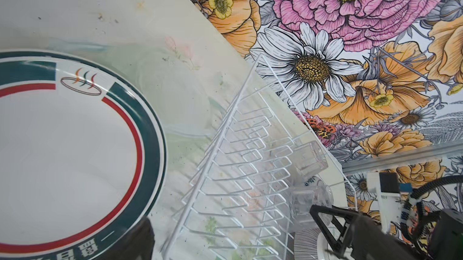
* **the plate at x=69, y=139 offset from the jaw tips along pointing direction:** 4 inches
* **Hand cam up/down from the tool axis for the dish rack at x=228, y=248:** Down
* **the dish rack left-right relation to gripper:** Left
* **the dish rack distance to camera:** 13 inches
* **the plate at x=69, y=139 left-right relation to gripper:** Left
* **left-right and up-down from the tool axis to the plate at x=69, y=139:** 7 inches left, 1 inch down
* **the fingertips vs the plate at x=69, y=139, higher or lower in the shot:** Lower
